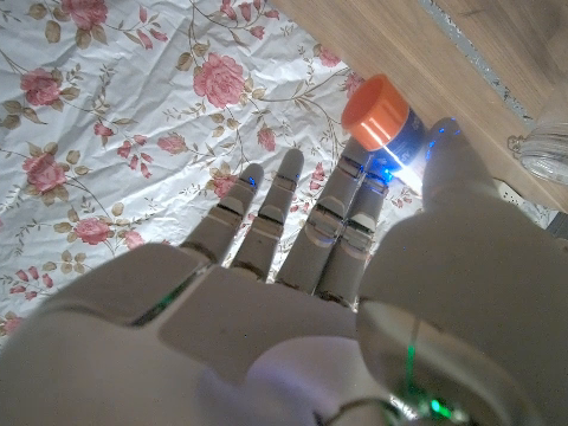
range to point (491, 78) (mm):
307
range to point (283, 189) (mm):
141
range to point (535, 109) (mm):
312
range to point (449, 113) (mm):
458
